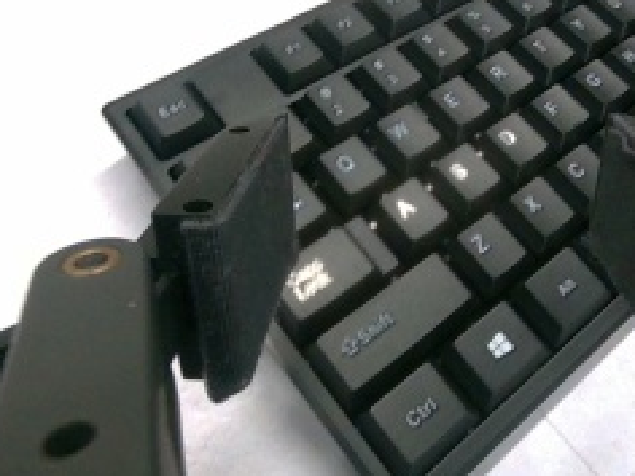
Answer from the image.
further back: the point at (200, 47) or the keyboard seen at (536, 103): The point at (200, 47)
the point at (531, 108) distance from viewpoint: 16 cm
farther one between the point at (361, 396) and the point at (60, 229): The point at (60, 229)
